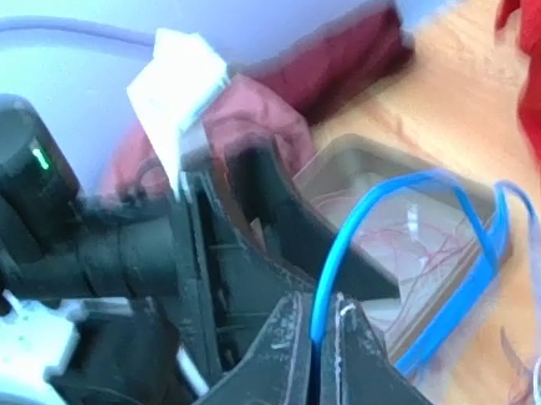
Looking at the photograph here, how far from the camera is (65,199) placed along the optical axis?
408mm

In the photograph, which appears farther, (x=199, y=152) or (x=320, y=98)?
(x=320, y=98)

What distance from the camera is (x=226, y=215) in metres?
0.363

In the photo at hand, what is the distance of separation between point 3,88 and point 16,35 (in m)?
0.054

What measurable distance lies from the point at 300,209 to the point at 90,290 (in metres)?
0.127

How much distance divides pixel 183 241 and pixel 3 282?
0.141 meters

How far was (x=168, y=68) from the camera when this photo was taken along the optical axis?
400 mm

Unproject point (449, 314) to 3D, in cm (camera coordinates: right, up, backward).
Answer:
(14.2, -8.9, -62.5)

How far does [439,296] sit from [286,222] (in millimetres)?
218

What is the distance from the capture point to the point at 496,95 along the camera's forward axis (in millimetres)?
777

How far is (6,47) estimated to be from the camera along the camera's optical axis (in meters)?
0.753

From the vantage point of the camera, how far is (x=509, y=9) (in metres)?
0.583

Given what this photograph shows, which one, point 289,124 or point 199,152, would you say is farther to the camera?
point 289,124

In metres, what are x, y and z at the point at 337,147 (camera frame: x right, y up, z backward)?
(0.062, 0.050, -0.730)

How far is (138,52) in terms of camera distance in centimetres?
81.4

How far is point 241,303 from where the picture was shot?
38.2cm

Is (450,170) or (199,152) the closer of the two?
(199,152)
